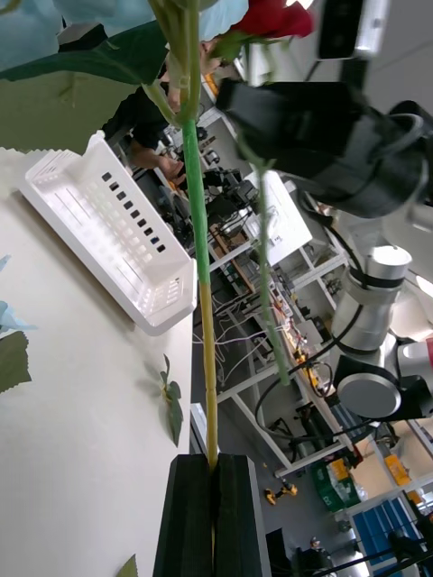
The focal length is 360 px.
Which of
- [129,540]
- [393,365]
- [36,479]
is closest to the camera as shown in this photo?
[36,479]

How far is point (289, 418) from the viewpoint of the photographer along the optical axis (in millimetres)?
4370

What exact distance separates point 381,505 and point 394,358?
4441 millimetres

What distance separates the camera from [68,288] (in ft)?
1.785

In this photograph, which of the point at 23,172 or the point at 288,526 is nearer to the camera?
the point at 23,172

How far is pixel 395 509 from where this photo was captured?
3.810 metres

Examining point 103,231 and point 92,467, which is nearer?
point 92,467

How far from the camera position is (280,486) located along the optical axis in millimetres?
3138

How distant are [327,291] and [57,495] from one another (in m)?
6.150

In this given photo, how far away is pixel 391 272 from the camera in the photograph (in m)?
0.413

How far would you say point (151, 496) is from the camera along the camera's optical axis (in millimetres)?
454

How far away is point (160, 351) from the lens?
71.3 cm

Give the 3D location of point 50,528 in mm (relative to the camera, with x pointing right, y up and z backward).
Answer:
(-147, -216, -314)

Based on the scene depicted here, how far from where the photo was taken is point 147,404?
56.6 cm

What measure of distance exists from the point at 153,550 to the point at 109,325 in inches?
12.85

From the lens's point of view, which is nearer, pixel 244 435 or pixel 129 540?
pixel 129 540

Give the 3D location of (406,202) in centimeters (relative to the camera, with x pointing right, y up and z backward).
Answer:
(17.3, 7.8, -31.7)

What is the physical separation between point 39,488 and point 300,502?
3.750 m

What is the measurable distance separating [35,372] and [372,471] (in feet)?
17.988

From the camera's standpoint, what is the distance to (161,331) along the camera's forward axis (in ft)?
2.125

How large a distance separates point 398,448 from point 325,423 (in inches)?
86.49

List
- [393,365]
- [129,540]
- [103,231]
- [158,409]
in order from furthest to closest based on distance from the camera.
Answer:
[103,231], [158,409], [393,365], [129,540]

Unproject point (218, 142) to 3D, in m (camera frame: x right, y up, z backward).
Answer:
(0.064, 2.226, -5.376)
